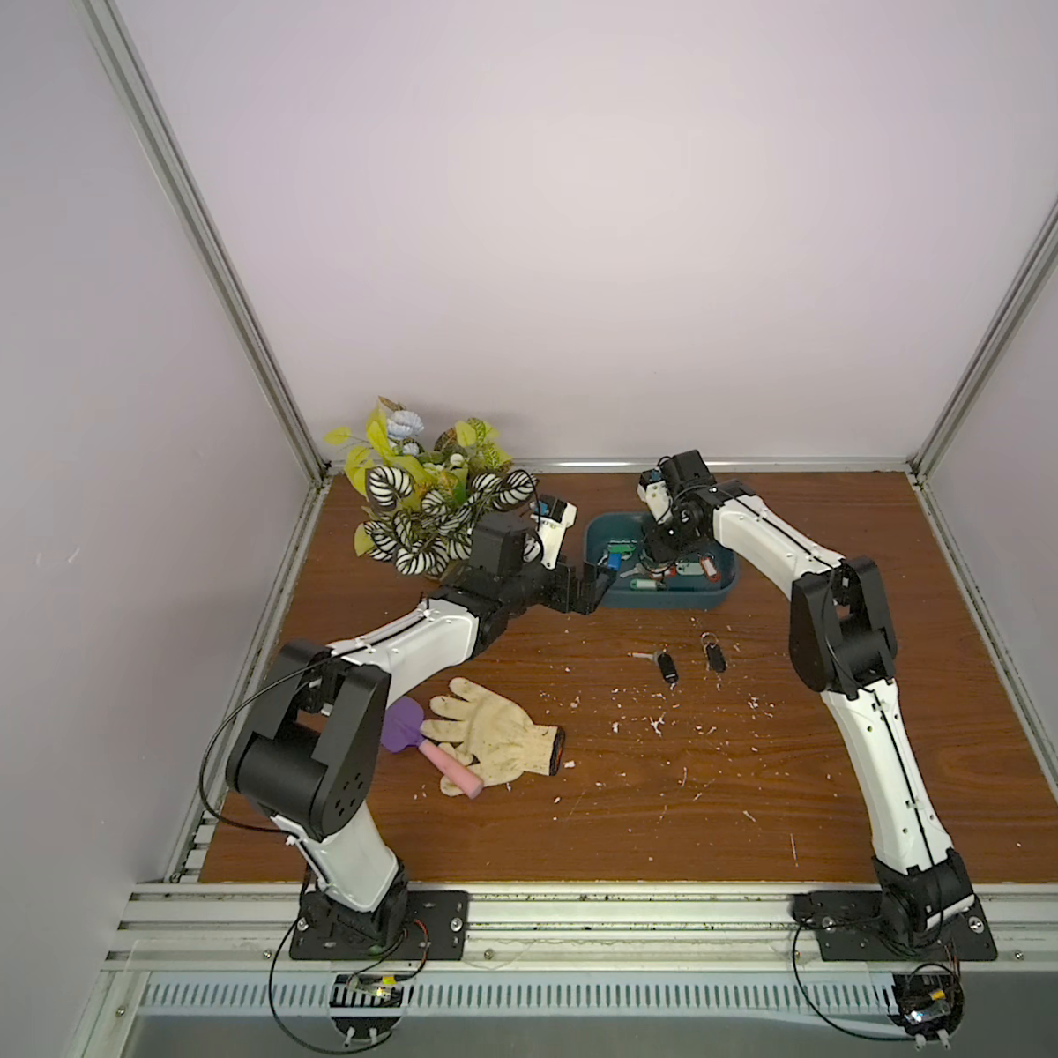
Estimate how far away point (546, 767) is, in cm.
86.7
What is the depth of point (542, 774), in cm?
86.3
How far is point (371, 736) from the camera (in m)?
0.497
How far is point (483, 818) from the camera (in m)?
0.840
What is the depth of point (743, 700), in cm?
93.5
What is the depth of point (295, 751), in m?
0.481
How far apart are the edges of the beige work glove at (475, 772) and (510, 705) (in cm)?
10.0
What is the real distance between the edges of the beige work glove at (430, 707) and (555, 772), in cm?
20.5
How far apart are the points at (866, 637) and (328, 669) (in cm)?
52.2
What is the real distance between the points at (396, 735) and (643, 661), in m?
0.373
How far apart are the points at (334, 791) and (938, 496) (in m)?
1.205
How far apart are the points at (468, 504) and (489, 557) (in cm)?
13.5
